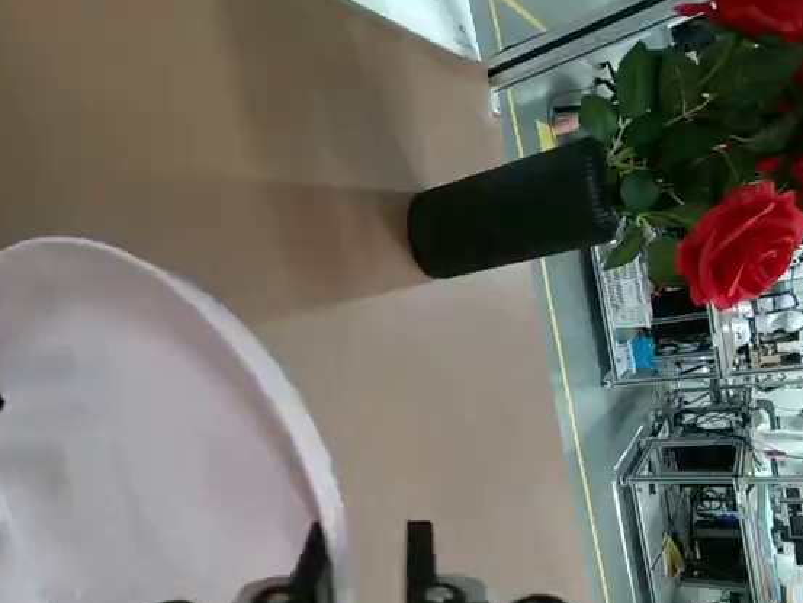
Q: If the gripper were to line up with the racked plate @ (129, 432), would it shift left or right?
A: For the racked plate @ (129, 432), it's left.
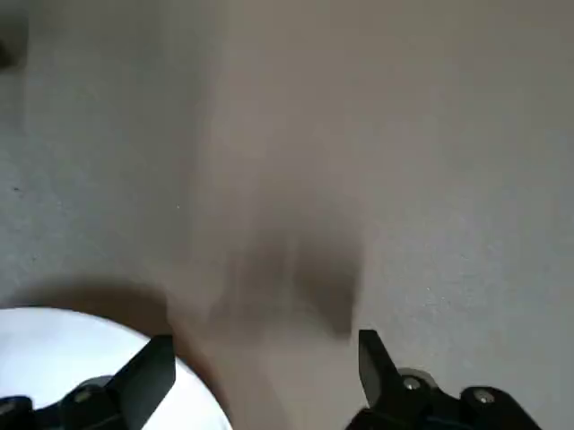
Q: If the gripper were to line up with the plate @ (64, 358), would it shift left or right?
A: For the plate @ (64, 358), it's left.
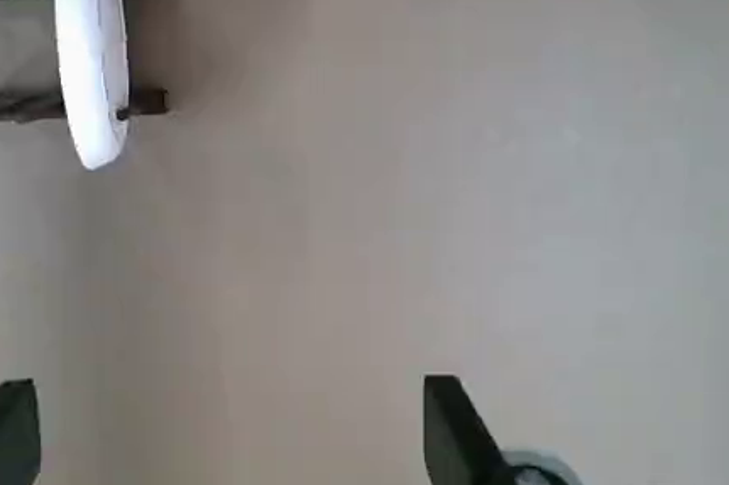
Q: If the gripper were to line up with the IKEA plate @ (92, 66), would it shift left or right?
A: For the IKEA plate @ (92, 66), it's left.
